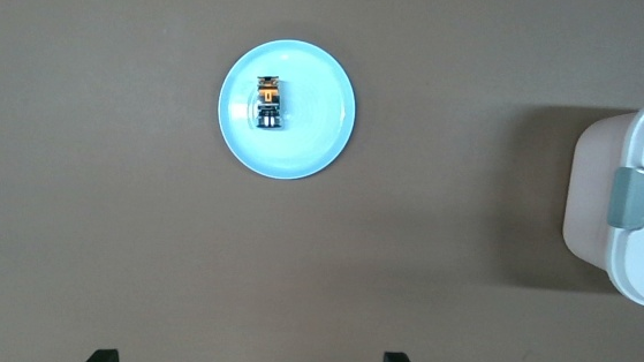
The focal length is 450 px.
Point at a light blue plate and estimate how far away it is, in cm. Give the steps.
Location: (317, 96)
Edge pixels: (286, 40), (286, 178)
Span in the image = 178 - 40 = 138 px
Actual span ~ 18.4 cm
Distance from the camera = focal length * actual span / span in the image = 450 * 18.4 / 138 = 60.0 cm
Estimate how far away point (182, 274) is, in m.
0.66
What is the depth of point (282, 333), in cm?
66.6
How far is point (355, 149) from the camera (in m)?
0.62
